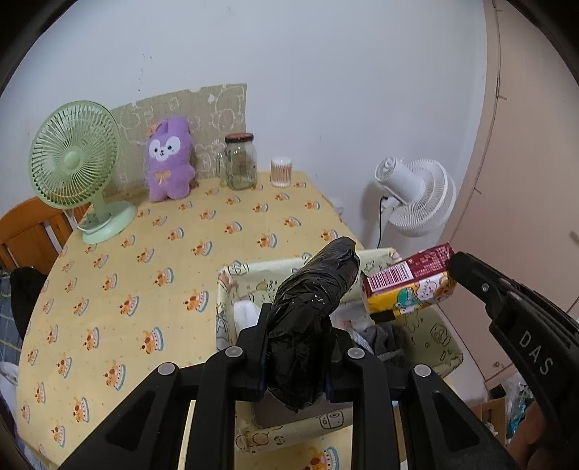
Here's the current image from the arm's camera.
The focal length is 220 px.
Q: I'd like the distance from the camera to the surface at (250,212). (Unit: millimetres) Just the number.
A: 467
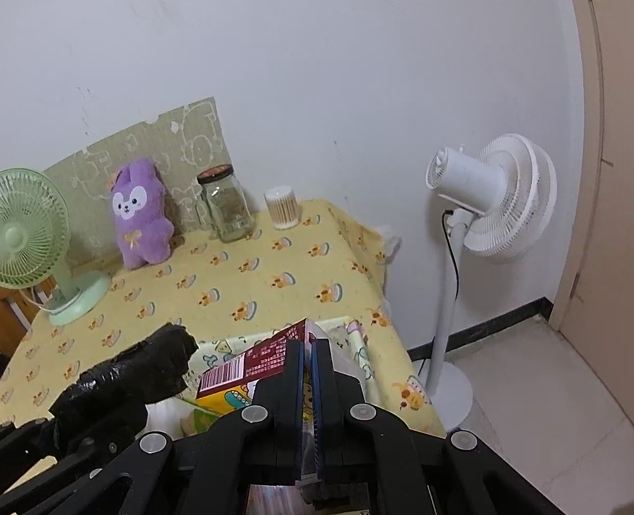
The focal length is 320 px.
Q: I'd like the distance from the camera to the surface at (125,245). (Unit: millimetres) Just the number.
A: 581
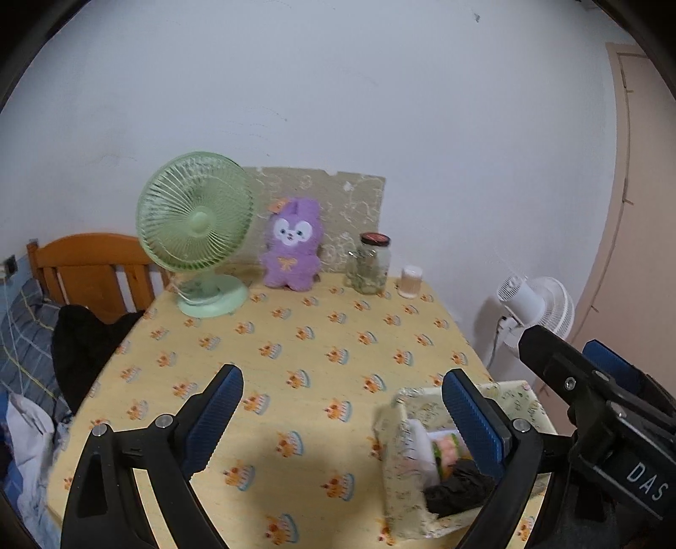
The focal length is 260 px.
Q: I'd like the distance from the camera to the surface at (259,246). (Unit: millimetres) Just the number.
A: 675
